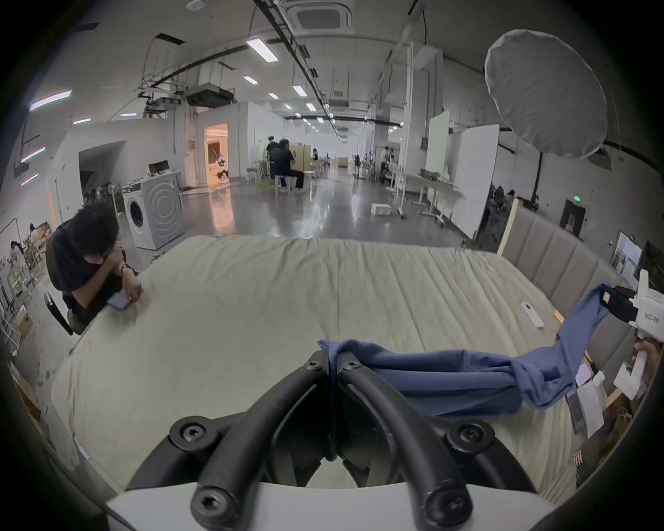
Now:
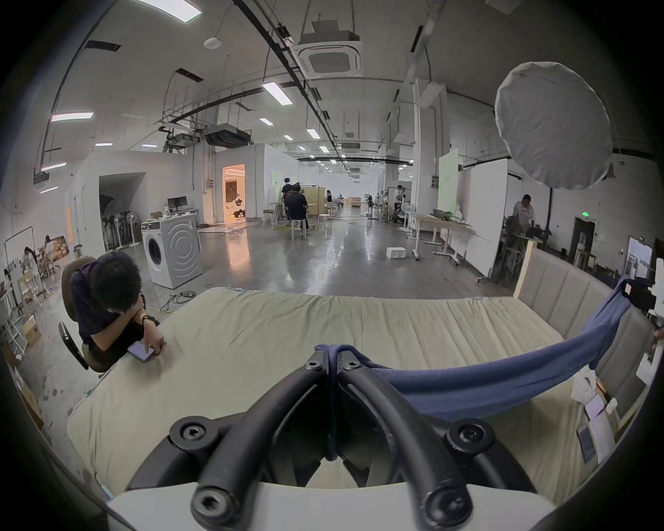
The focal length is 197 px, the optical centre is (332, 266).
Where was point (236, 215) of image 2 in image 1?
[219, 176]
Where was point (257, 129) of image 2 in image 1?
[241, 88]
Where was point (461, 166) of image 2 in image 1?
[452, 130]
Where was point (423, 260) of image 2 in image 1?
[408, 218]
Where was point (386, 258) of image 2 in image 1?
[371, 214]
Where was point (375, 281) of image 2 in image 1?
[358, 235]
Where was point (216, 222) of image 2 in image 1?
[198, 183]
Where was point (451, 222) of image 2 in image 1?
[438, 182]
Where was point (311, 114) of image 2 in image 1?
[297, 70]
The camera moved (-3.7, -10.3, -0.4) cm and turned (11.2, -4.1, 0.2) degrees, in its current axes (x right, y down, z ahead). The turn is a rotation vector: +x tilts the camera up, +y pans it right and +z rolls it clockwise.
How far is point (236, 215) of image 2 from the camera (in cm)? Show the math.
Match in image 1: (219, 176)
Lens distortion: too large to triangulate
Depth by eye ≈ 670.2 cm
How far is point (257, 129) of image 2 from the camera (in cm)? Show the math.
Match in image 1: (241, 88)
Lens distortion: too large to triangulate
Depth by eye ≈ 581.8 cm
